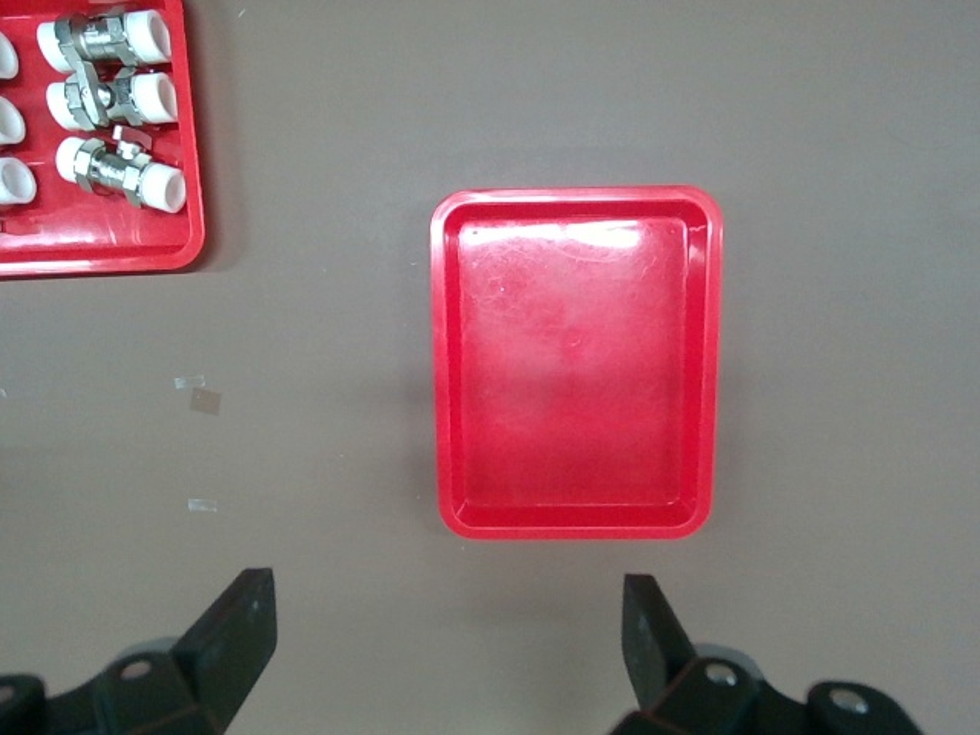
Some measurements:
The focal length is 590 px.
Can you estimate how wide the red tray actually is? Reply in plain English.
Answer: Side to side, the width of the red tray is about 26.2 centimetres.
